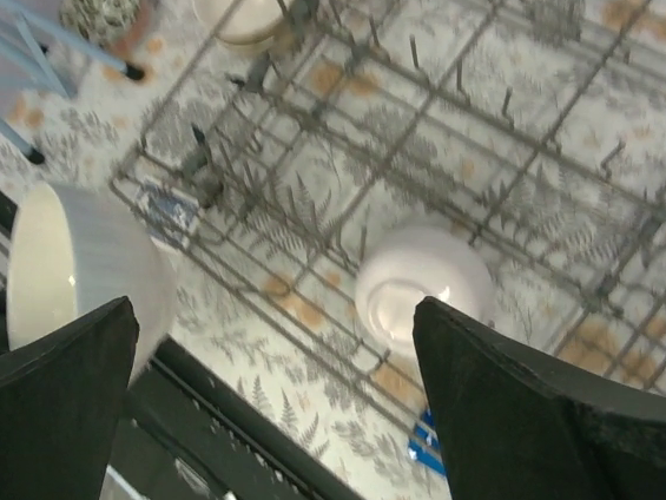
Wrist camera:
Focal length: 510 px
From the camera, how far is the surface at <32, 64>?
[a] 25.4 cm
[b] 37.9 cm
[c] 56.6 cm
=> [c]
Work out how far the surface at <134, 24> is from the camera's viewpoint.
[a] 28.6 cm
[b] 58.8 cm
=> [b]
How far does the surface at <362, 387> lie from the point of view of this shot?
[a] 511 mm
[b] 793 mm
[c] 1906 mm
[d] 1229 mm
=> [a]
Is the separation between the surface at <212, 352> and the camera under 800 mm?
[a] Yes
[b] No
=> [a]
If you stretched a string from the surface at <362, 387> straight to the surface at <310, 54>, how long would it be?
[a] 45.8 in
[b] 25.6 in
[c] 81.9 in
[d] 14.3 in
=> [d]
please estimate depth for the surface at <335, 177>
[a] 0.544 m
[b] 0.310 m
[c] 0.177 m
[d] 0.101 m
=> [a]
